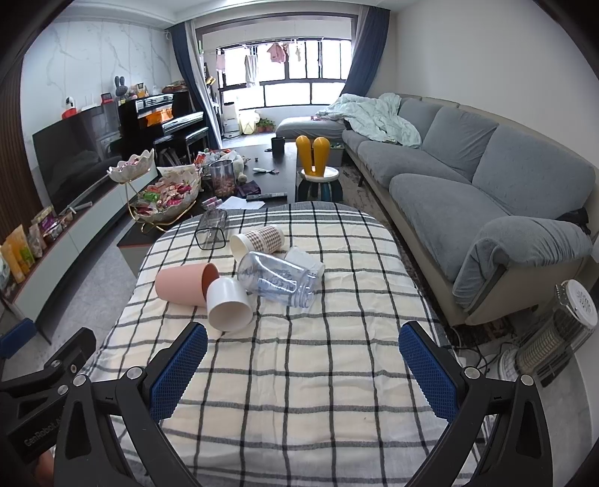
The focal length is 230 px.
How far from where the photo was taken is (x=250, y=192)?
2.890 ft

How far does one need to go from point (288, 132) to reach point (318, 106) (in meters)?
2.475

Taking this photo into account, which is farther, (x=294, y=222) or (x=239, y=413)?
(x=294, y=222)

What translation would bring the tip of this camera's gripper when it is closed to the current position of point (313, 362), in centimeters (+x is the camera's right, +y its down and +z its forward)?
(1.4, 10.7, 16.6)

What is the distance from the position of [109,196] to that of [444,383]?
2084 millimetres

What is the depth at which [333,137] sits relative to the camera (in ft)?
7.253

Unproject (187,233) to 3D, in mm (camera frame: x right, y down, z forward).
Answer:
(-296, -61, 536)

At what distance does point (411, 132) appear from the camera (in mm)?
1651

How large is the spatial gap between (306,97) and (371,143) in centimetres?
341.4

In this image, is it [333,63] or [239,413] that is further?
[333,63]

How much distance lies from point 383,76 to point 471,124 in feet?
6.990

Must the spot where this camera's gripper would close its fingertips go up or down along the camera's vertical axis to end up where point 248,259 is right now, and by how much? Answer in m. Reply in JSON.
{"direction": "up", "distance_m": 0.035}

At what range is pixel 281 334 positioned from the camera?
0.331 m

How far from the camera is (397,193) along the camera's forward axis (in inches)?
40.76

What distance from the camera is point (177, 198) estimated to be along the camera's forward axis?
0.720 m

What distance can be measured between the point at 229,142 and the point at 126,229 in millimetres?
2803

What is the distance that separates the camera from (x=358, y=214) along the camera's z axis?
576 mm

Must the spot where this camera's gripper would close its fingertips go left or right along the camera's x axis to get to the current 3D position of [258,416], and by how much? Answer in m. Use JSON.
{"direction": "left", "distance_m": 0.056}

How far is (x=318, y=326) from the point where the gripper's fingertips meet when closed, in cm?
22.3

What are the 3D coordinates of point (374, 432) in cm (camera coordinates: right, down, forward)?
(8.7, 21.3, 21.3)

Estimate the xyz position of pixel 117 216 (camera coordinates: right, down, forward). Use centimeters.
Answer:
(-155.2, -34.8, 144.5)

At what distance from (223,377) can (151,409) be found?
257mm

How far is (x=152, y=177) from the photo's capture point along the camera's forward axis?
6.282 feet

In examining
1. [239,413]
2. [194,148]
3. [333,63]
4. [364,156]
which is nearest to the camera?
[239,413]

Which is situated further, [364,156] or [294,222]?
[364,156]

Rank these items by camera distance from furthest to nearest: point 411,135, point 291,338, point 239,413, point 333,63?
point 333,63
point 411,135
point 291,338
point 239,413

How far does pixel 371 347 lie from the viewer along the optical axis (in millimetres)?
306
